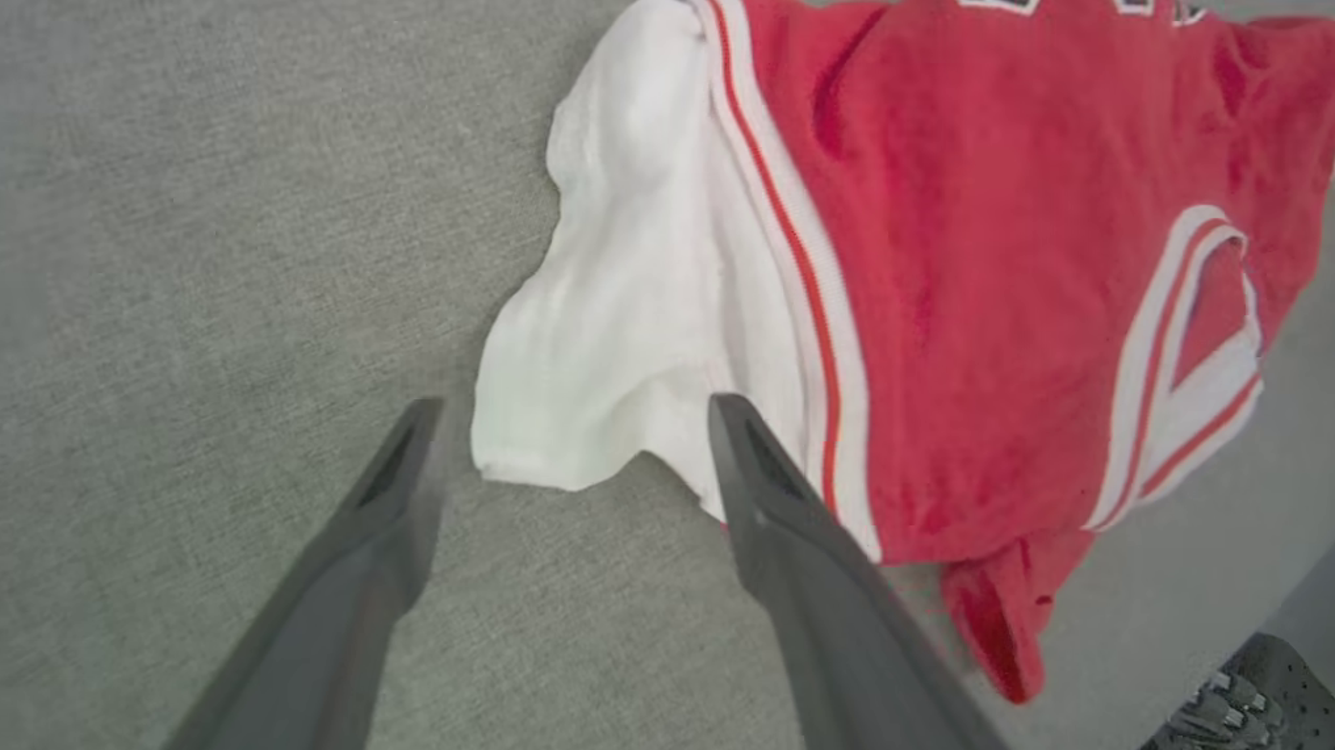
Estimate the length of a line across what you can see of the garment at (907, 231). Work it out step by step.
Real size ≈ 22.1 cm
Endpoints: (571, 89), (1263, 383)
Size in the image = √((1263 - 571)² + (383 - 89)²) = 752 px
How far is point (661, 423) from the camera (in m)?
0.15
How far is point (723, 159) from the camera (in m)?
0.17
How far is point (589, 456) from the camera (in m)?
0.16
